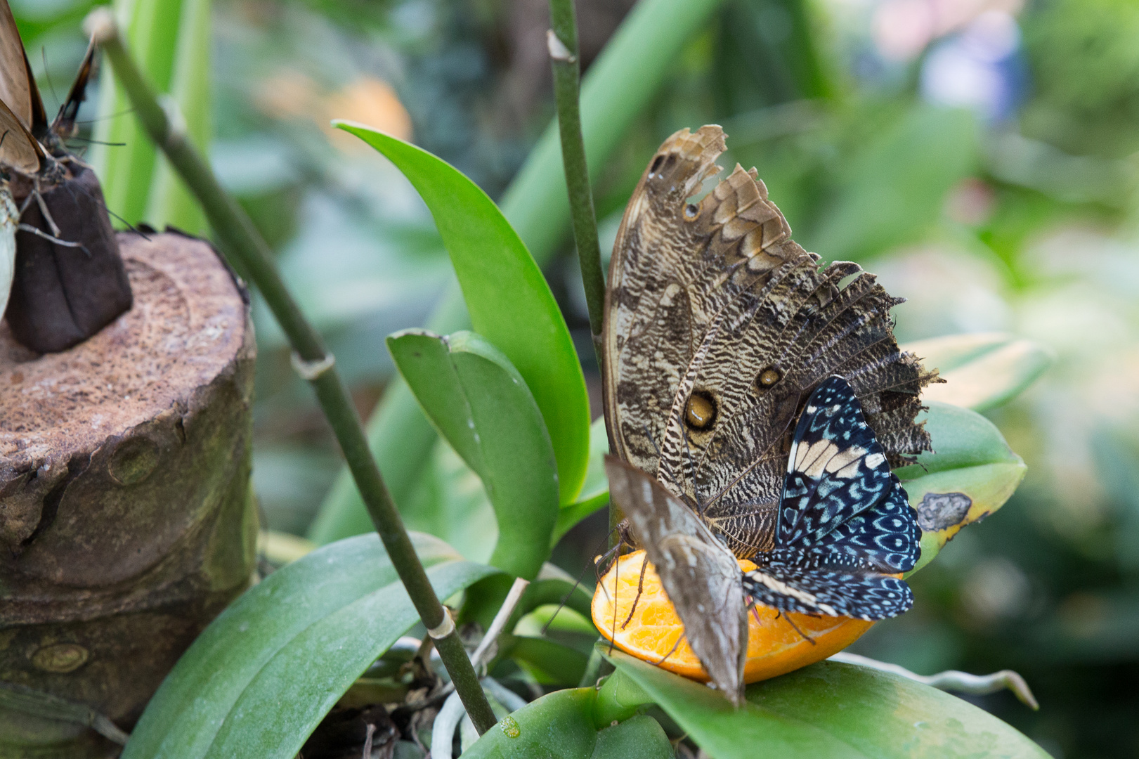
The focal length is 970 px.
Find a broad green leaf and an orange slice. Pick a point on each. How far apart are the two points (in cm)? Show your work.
Broad green leaf: at (828, 715), depth ≈ 20.2 cm
Orange slice: at (667, 628), depth ≈ 21.3 cm
Gap across the image ≈ 3.5 cm
Depth gap = 21.3 − 20.2 = 1.1 cm
Total distance = √(gap across the image² + depth gap²) = √(3.5² + 1.1²) = 3.7 cm
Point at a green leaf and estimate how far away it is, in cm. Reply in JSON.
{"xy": [502, 295], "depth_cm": 23.5}
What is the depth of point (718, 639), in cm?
18.3
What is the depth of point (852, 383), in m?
0.229
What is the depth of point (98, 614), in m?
0.239
